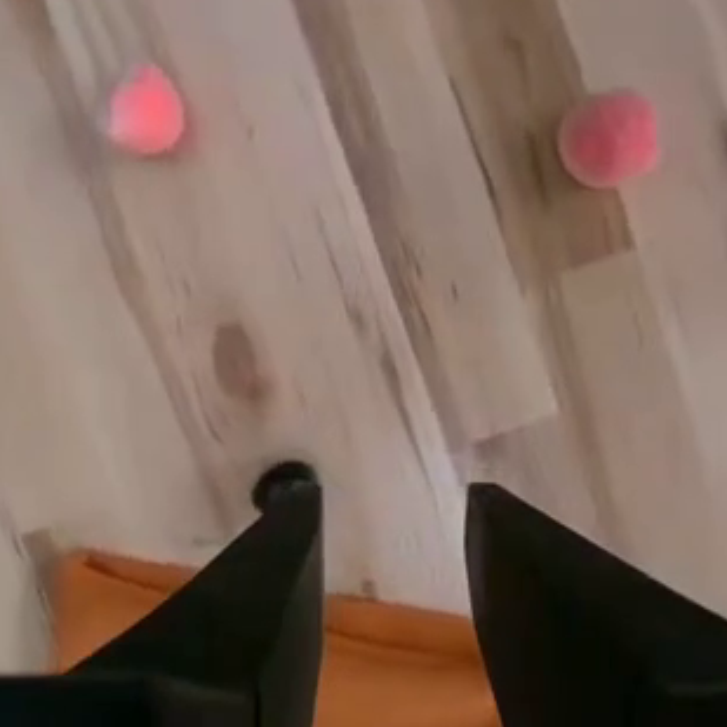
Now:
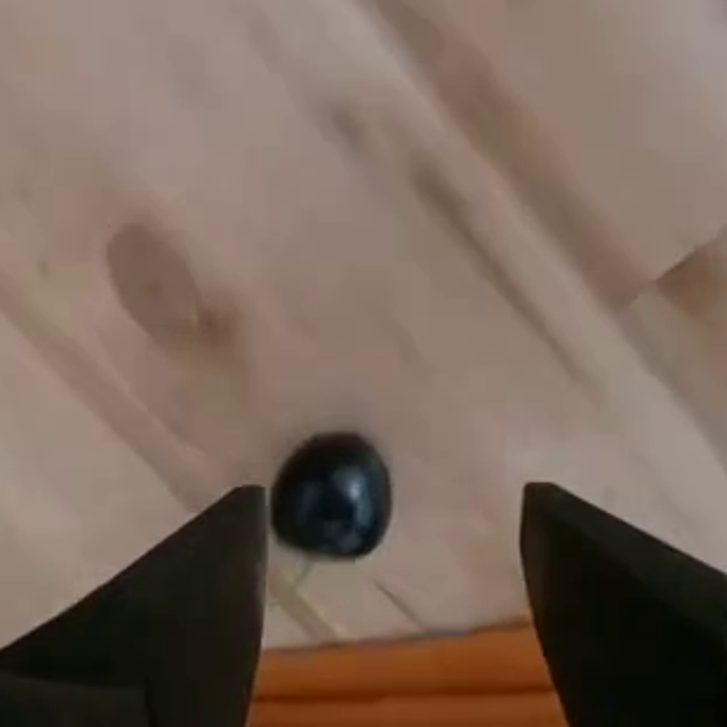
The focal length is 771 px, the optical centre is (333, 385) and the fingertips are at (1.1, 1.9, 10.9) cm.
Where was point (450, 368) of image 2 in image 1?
[366, 449]
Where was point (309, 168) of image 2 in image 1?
[334, 333]
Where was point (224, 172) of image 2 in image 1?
[292, 319]
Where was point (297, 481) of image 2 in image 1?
[271, 481]
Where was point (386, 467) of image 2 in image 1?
[319, 487]
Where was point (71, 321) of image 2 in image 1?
[181, 361]
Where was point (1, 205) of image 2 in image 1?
[171, 290]
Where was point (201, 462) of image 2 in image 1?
[221, 457]
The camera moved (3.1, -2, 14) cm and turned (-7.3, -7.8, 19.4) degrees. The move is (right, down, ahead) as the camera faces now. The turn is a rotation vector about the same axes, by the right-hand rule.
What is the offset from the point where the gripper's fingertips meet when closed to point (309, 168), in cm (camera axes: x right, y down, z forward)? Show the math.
Match in image 1: (334, 333)
Lens distortion: small
With the camera's turn undone = (334, 333) rotated by (7.3, 7.8, -19.4) degrees = (404, 219)
Shift in x = 404 - 309 = 95 px
Pixels from centre = 404 - 333 = 71 px
Depth = (focal length * move right - pixels from centre * move ahead) / shift = (771 * 3.1 - 71 * 14) / 95 = (2390.1 - 994) / 95 = 1396.1 / 95 = 14.7 cm
Right of the camera = (x - centre x) * depth / focal length = (309 - 333) * 14.7 / 771 = -0.5 cm
Down from the camera = (y - centre y) * depth / focal length = (168 - 385) * 14.7 / 771 = -4.1 cm
Offset = (right, down, depth) - fingertips = (-0.5, -4.1, 14.7) - (1.1, 1.9, 10.9) = (-1.6, -6.0, 3.8) cm
Would the fingertips close on that exact spot? no
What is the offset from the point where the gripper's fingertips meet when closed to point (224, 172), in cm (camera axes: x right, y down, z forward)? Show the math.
Match in image 1: (292, 319)
Lens distortion: small
With the camera's turn undone = (292, 319) rotated by (7.3, 7.8, -19.4) degrees = (359, 220)
Shift in x = 359 - 224 = 135 px
Pixels from centre = 359 - 333 = 26 px
Depth = (focal length * move right - pixels from centre * move ahead) / shift = (771 * 3.1 - 26 * 14) / 135 = (2390.1 - 364) / 135 = 2026.1 / 135 = 15.0 cm
Right of the camera = (x - centre x) * depth / focal length = (224 - 333) * 15.0 / 771 = -2.1 cm
Down from the camera = (y - centre y) * depth / focal length = (172 - 385) * 15.0 / 771 = -4.1 cm
Offset = (right, down, depth) - fingertips = (-2.1, -4.1, 15.0) - (1.1, 1.9, 10.9) = (-3.2, -6.0, 4.1) cm
Would the fingertips close on that exact spot? no
